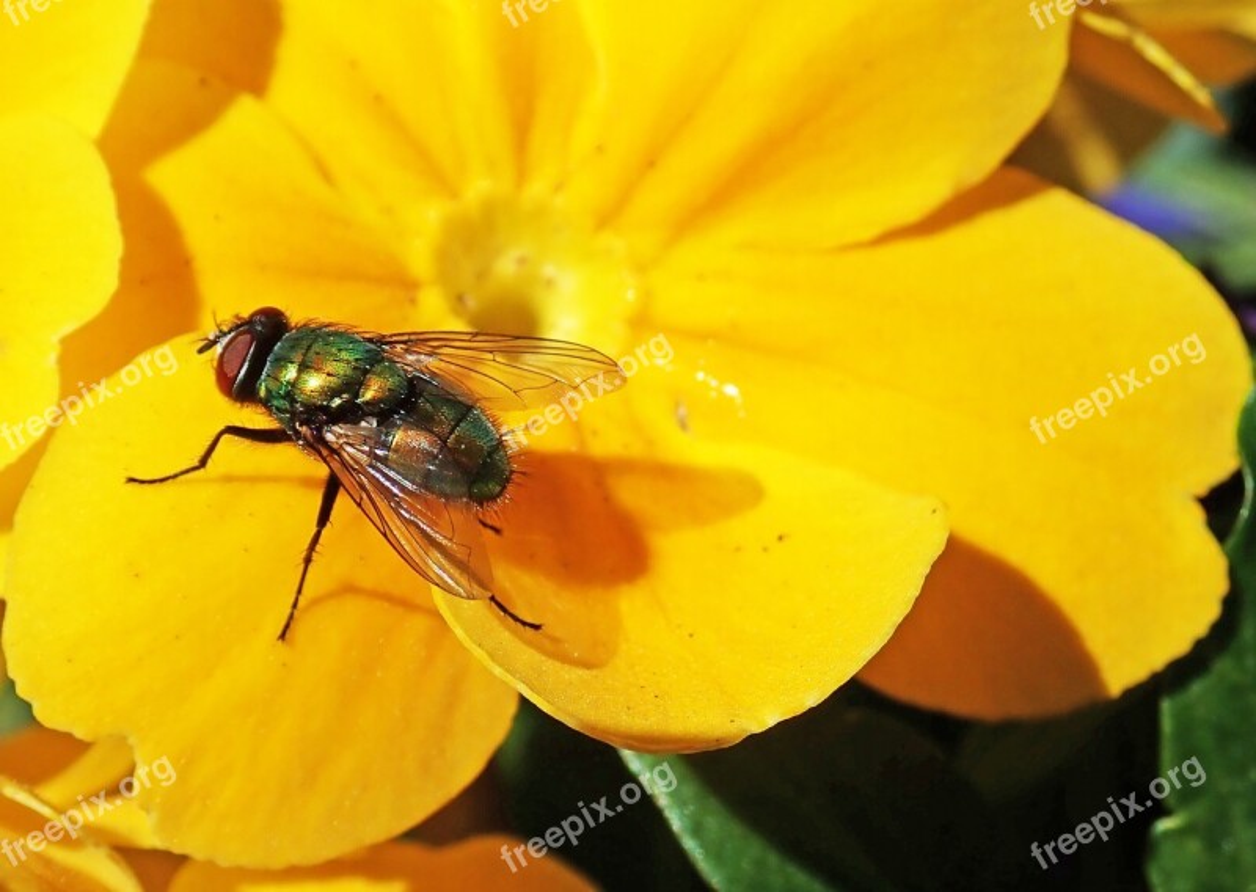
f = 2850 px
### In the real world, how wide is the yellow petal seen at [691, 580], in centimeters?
roughly 1.5 centimeters

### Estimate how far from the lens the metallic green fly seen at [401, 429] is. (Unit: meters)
It's roughly 0.087 meters from the lens.

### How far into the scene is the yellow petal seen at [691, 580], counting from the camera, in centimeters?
8.6 centimeters, roughly.

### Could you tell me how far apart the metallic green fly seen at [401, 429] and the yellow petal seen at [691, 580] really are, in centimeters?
1.0 centimeters or so.

